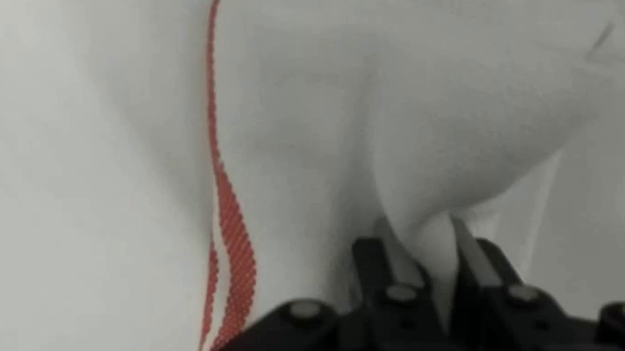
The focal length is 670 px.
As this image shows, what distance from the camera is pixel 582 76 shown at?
14.8 centimetres

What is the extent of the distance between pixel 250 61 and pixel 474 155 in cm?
6.1

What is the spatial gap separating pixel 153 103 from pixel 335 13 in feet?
0.22

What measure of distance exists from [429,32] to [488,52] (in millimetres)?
15

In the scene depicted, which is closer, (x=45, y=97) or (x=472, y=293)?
(x=472, y=293)

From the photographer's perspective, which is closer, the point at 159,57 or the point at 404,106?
the point at 404,106

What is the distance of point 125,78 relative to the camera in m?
0.20

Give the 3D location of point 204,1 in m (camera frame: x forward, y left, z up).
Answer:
(0.191, 0.031, 0.050)

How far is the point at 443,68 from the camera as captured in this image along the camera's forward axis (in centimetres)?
15.3

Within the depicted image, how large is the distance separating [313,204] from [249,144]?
23mm

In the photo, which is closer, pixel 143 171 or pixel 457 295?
pixel 457 295

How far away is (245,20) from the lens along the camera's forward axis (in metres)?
0.17

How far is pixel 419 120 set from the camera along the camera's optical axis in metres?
0.15

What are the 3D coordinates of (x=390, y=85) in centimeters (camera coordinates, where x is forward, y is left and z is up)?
(15.9, -1.8, 2.1)

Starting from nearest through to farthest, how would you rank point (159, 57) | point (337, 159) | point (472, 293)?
1. point (472, 293)
2. point (337, 159)
3. point (159, 57)

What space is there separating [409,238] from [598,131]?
0.07 metres

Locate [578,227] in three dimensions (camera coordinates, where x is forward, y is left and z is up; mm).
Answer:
(191, -75, -15)

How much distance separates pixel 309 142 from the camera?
0.17 m

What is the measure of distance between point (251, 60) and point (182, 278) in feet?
0.26

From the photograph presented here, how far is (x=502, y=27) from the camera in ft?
0.52

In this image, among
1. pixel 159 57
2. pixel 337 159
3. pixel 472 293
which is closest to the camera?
pixel 472 293

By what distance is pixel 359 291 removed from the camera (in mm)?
144

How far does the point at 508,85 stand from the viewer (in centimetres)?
15.0
